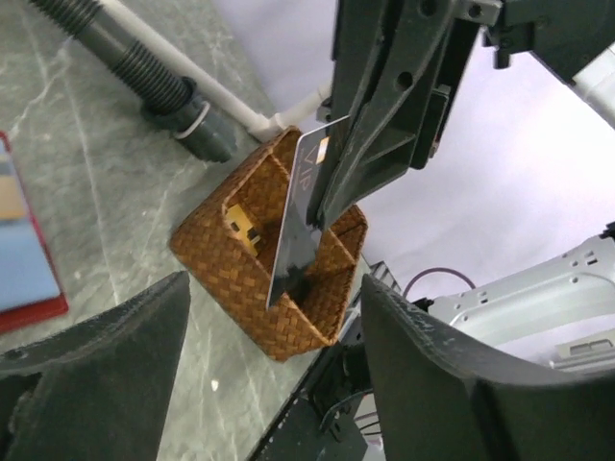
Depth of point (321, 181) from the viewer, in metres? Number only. 0.204
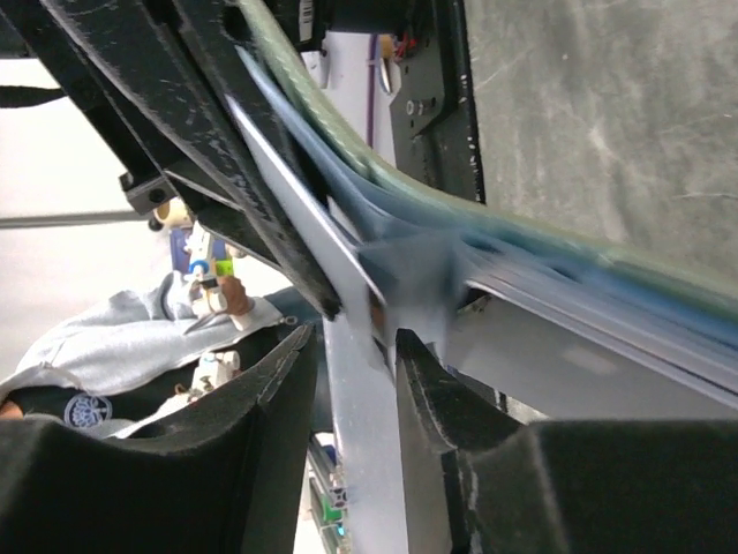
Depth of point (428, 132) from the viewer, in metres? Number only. 0.354
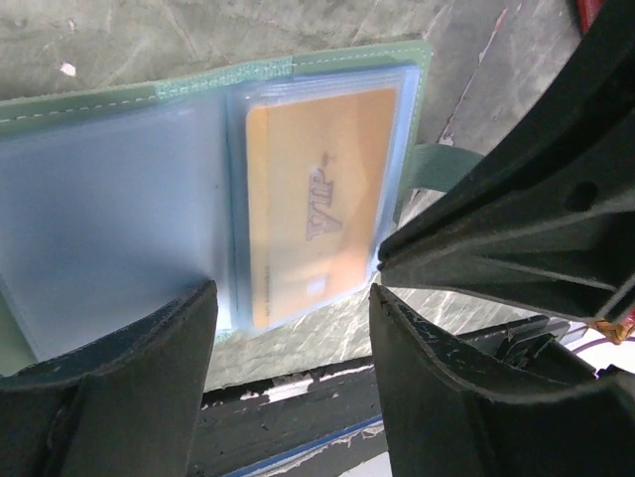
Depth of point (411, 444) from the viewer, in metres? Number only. 0.087
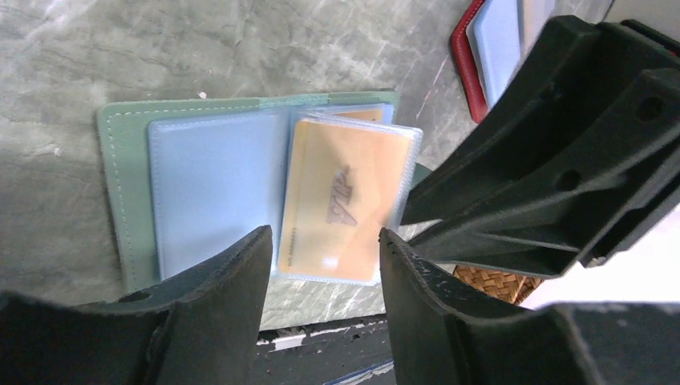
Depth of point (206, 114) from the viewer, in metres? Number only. 0.137
